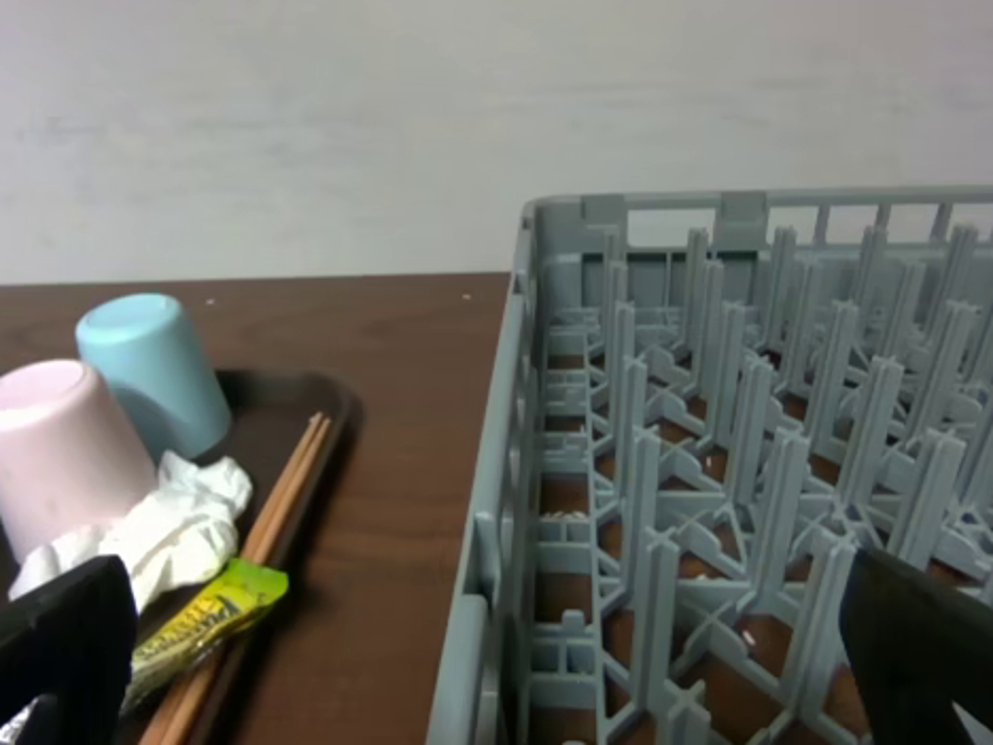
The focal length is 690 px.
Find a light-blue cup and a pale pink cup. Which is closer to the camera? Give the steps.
Light-blue cup: pixel (138, 340), depth: about 36.5 cm
Pale pink cup: pixel (58, 444), depth: about 30.8 cm
Compare the depths: 30.8 < 36.5
Closer to the camera: pale pink cup
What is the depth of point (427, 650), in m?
0.283
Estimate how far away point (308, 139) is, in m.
0.572
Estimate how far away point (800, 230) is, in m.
0.477
